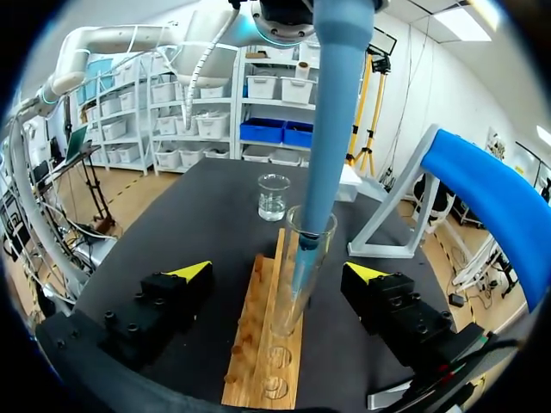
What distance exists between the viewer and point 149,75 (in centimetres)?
133.4

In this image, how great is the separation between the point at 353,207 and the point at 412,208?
7.467ft

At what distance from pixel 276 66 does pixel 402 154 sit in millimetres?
2014

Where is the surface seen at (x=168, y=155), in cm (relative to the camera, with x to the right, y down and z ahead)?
(-132.8, -54.7, 183.8)

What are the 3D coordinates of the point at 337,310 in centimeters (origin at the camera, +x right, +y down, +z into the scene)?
(8.7, 16.3, 22.5)

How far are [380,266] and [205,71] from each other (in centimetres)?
45.9

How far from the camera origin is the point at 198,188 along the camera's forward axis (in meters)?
0.468

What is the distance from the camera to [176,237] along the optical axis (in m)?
0.314

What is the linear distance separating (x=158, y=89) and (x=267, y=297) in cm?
231.0

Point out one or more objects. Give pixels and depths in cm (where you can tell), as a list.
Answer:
- rack [265,348]: 11.3 cm
- clear test tube [303,268]
- beaker [274,196]

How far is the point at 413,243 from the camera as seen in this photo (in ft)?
0.971

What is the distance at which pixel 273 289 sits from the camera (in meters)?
0.170

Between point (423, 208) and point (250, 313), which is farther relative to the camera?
point (423, 208)

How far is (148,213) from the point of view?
0.354 meters

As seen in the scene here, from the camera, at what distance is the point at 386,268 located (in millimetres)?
293

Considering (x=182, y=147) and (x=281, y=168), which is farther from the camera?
(x=182, y=147)

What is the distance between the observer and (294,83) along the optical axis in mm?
1326

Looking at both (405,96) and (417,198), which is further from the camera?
(405,96)
